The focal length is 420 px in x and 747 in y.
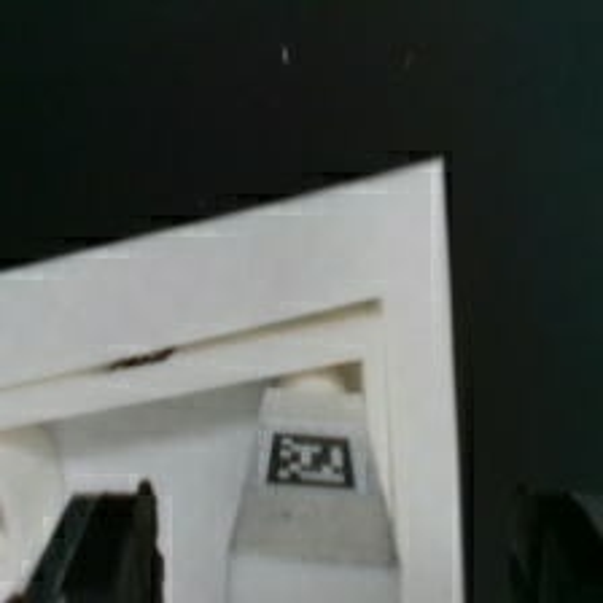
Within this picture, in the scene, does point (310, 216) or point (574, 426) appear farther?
point (574, 426)

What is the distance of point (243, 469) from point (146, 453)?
0.04 metres

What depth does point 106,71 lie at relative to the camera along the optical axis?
155 millimetres

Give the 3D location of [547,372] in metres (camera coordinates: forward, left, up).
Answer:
(0.160, -0.090, -0.016)

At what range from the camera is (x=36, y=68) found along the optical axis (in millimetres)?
155

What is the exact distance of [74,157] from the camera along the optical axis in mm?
157

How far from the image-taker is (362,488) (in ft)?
0.31

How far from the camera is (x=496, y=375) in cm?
16.0

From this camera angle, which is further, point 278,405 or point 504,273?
point 504,273

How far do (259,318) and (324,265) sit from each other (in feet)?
0.07

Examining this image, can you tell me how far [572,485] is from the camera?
0.16m

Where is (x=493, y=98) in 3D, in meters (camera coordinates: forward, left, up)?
(0.153, -0.067, 0.040)

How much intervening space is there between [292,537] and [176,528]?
0.10 meters

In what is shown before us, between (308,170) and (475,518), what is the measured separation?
0.10 meters

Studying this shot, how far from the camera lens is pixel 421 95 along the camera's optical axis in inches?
6.02

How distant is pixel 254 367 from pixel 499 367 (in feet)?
0.30

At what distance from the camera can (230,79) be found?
0.15 m

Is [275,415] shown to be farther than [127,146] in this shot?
No

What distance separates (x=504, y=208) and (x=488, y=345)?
0.03 metres

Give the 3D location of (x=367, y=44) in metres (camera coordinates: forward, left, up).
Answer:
(0.152, -0.022, 0.051)

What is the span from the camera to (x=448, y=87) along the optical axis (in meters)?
0.15
